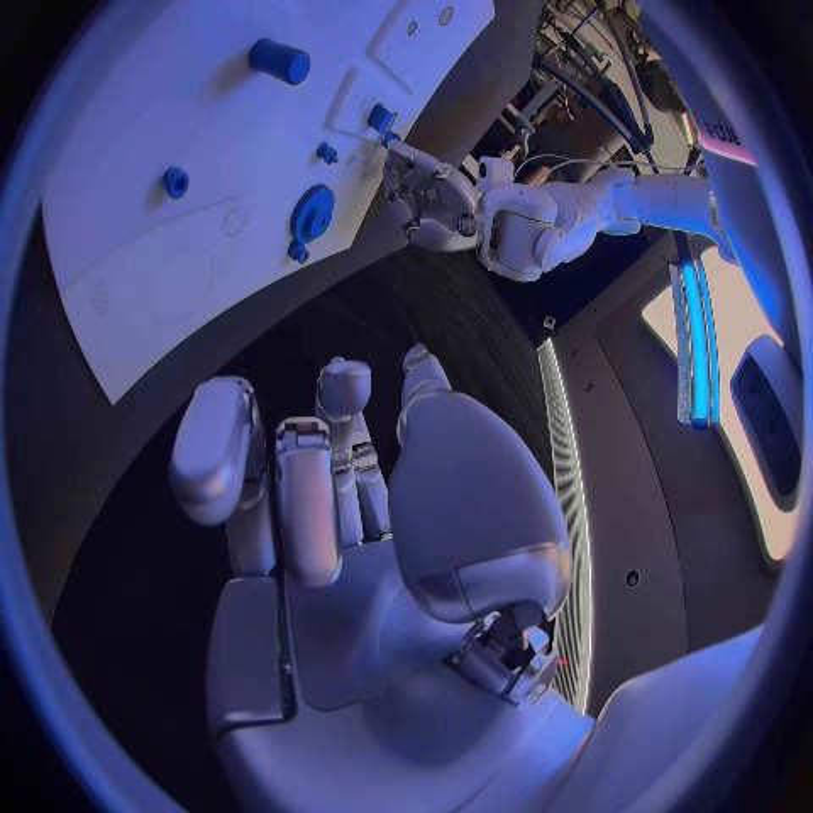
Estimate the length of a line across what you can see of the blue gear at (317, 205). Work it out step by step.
True span ≈ 5.9 cm
Edges: (300, 240), (327, 186)
Apparent span = sqrt((327 - 300)^2 + (240 - 186)^2) = 60 px
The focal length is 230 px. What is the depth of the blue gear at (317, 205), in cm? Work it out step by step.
Depth = focal length * true span / apparent span = 230 * 5.9 / 60 = 22.6 cm
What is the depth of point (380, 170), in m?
0.271
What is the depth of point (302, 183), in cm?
17.6
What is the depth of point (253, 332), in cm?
29.5
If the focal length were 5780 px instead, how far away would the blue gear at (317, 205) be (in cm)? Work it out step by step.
Depth = focal length * true span / apparent span = 5780 * 5.9 / 60 = 568.4 cm
